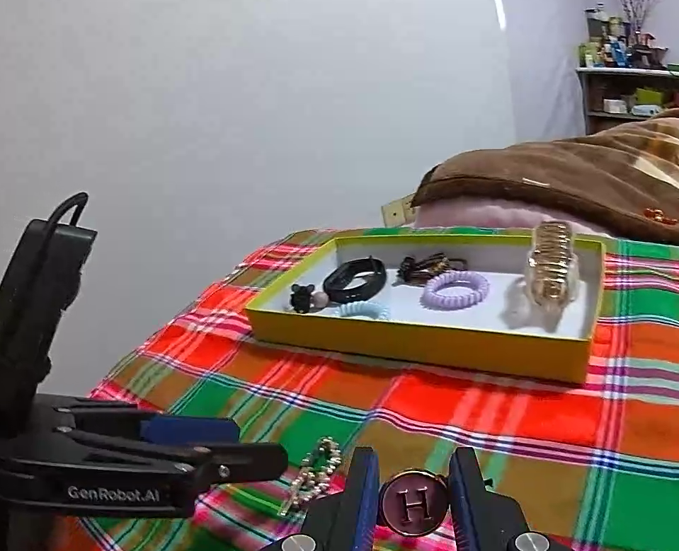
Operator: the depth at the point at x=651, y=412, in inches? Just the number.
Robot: 7.3
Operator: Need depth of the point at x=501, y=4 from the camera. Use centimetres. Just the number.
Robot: 153.2
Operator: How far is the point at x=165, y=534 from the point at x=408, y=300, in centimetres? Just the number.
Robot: 26.3
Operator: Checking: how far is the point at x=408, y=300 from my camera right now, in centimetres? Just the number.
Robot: 36.9
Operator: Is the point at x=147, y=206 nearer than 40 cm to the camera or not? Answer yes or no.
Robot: No.
